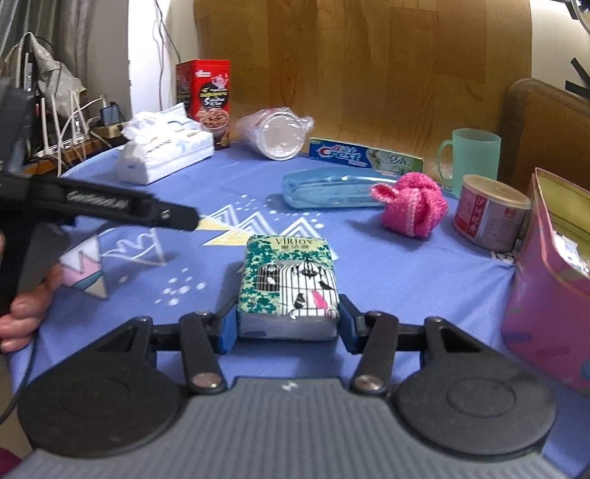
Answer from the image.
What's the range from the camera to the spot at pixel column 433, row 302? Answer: around 0.166 m
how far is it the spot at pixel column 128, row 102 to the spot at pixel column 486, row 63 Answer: around 0.869 m
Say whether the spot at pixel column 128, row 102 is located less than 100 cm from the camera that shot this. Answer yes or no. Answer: yes
